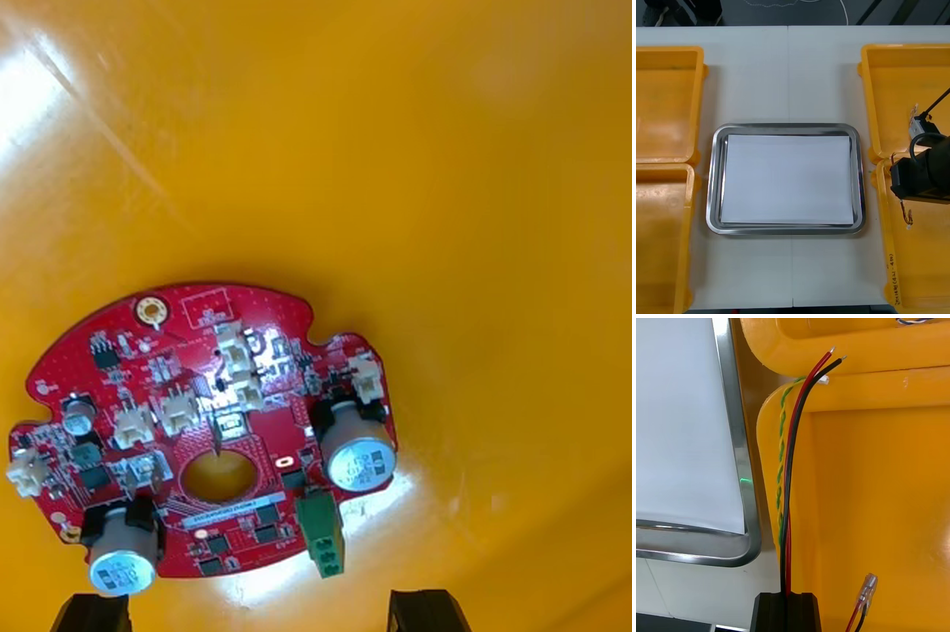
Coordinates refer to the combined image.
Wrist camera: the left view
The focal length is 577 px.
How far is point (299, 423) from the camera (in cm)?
13.8
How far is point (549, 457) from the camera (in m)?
0.16
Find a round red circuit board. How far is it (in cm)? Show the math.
Pixel: (208, 449)
Opposite edges: (8, 449), (392, 420)
Size in pixels = √((392 − 8)² + (449 − 420)²) = 385 px
True size ≈ 9.3 cm
Depth = focal length × true size ÷ size in pixels = 577 × 9.3 ÷ 385 = 13.9 cm
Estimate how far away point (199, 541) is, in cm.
15.3
